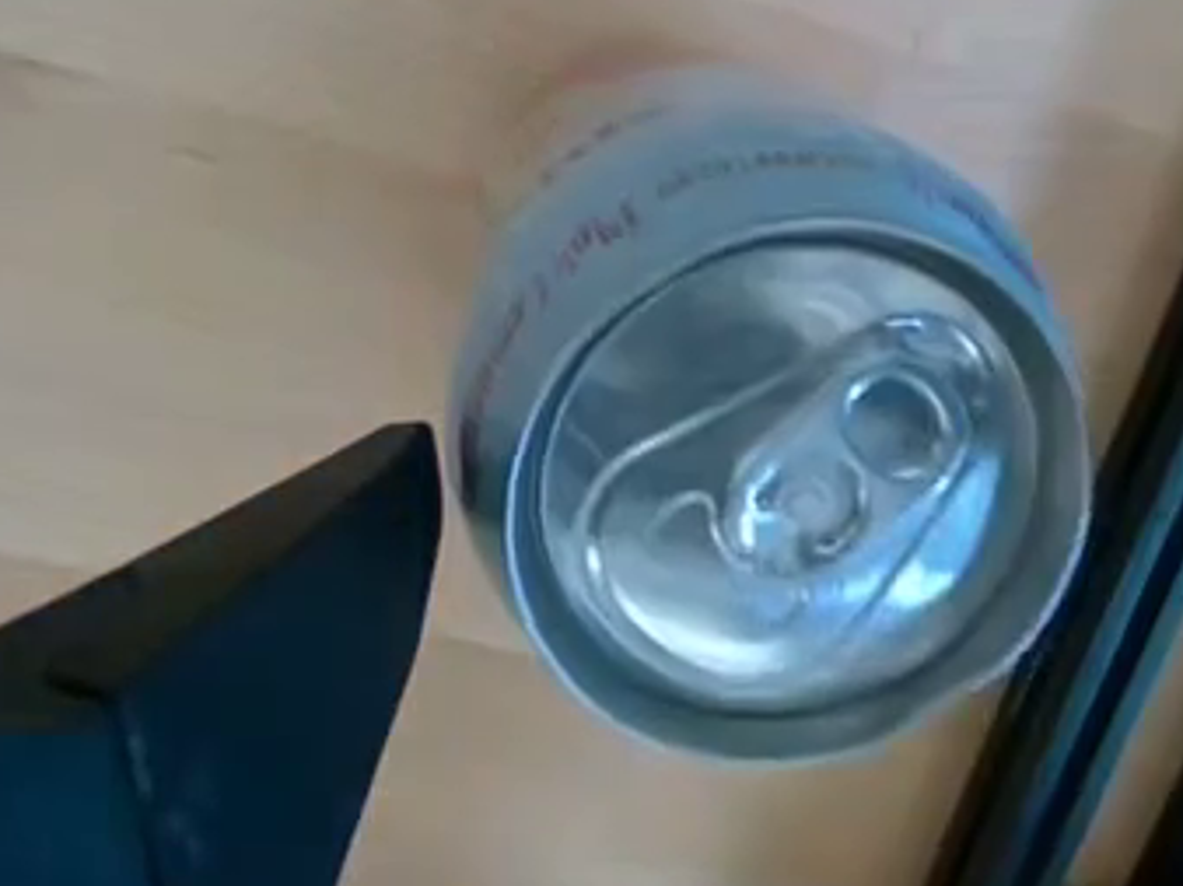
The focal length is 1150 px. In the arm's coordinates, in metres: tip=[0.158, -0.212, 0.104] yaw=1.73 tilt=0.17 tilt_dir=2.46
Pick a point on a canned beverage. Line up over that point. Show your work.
Canned beverage: at (768, 435)
Going straight down, the gripper lands at: (820, 469)
Offset right in the picture ≈ -0.005 m
Offset up in the picture ≈ 0.004 m
Picture right, in the arm's axes = (cos(yaw), sin(yaw)) = (cos(1.73), sin(1.73)) = (-0.159, 0.987)
Picture up, in the arm's axes = (-sin(yaw), cos(yaw)) = (-0.987, -0.159)
Move = offset right × picture right + offset up × picture up = -0.005 × (-0.159, 0.987) + 0.004 × (-0.987, -0.159) = (-0.003, -0.006) m
Target = tip + move = (0.158, -0.212) + (-0.003, -0.006) = (0.155, -0.218) m
Distance to move = √((-0.003)² + (-0.006)²) = 0.007 m
Lined up before the move (within 0.02 m)? 0.007 < 0.02, so yes
